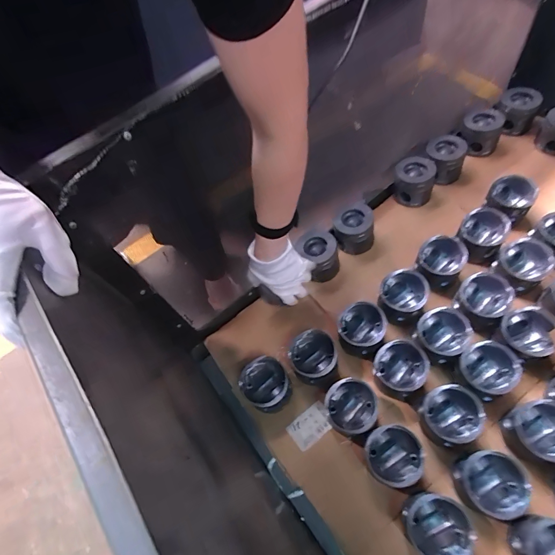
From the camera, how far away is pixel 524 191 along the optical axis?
741 mm

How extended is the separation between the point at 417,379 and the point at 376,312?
132 millimetres

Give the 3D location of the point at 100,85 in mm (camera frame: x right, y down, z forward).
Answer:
(-246, -267, 509)

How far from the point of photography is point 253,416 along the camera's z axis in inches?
26.71

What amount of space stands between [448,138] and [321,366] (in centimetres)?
59.0

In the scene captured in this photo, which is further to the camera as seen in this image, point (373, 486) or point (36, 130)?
point (373, 486)

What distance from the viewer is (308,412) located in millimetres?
659

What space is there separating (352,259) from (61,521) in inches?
34.20

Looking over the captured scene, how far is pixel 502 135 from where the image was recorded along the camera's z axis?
86.0cm

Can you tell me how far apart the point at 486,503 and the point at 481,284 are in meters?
0.356

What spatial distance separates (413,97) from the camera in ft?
2.849

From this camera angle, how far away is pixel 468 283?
0.657m

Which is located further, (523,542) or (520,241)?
(520,241)

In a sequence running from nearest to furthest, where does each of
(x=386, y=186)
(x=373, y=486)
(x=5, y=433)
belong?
(x=373, y=486) → (x=386, y=186) → (x=5, y=433)

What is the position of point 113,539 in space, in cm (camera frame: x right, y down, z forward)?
(-9.4, 15.1, 21.0)

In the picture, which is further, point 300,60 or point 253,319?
point 253,319

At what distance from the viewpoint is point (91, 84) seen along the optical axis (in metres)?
0.505

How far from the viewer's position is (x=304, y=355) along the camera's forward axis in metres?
0.674

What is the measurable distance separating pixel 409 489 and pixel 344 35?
67.3cm

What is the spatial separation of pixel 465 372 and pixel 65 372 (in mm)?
564

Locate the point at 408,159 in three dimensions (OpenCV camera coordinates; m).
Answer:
(0.286, -0.257, 0.797)

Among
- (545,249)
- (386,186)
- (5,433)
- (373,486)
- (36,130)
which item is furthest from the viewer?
(5,433)

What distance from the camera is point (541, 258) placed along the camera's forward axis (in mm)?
670
